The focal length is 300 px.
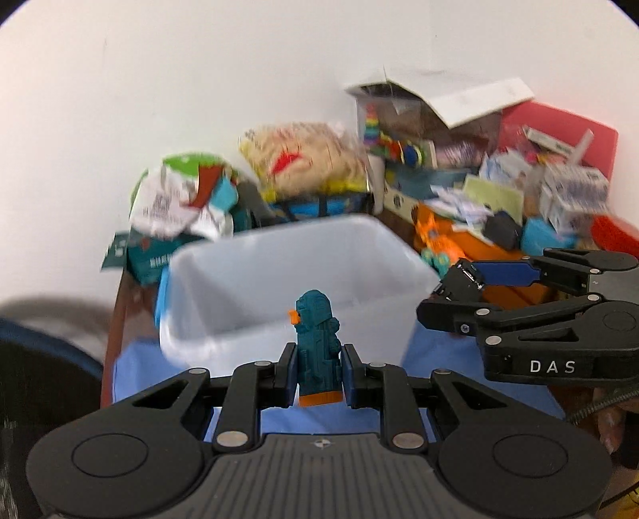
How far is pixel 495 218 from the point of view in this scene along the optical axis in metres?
0.412

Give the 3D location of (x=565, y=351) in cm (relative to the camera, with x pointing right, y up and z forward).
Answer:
(9.3, -2.6, 8.2)

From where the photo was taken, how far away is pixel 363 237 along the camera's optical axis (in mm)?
398

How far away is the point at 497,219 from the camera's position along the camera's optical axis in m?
0.410

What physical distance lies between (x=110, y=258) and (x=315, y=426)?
1.706 ft

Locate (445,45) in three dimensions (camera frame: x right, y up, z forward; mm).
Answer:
(372, 704, 608)

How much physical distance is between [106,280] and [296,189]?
566mm

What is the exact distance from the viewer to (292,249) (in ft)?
1.276

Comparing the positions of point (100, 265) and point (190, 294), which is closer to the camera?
point (190, 294)

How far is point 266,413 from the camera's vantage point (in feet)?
1.011

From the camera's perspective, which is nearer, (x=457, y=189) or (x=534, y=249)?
(x=534, y=249)

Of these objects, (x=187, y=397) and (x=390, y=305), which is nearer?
(x=187, y=397)

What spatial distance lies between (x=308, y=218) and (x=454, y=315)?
1.544 feet

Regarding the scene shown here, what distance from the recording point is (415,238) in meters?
0.612

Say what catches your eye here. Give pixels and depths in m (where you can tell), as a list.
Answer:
- blue cloth [132,371]: 0.335 m
- open cardboard box [439,119]
- white bin [248,272]: 0.383 m

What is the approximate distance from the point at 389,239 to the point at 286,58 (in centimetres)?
54.0

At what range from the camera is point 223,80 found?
52.8 cm

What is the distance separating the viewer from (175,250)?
51.6 cm
